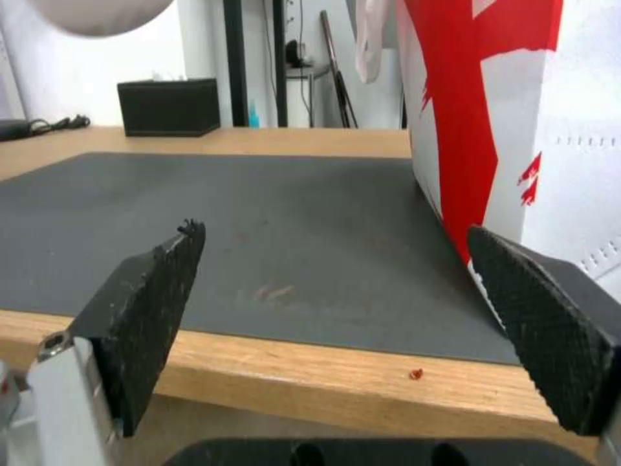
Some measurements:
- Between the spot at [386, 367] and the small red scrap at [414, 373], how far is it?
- 1.8cm.
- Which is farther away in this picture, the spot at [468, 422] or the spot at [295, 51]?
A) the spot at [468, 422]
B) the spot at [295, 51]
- B
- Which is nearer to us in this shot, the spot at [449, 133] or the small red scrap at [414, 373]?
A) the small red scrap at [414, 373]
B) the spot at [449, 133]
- A
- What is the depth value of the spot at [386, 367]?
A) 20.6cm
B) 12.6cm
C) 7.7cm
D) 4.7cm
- A
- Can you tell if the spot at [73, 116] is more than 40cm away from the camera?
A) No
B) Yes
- B
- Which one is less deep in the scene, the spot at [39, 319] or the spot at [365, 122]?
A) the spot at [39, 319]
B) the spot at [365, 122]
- A
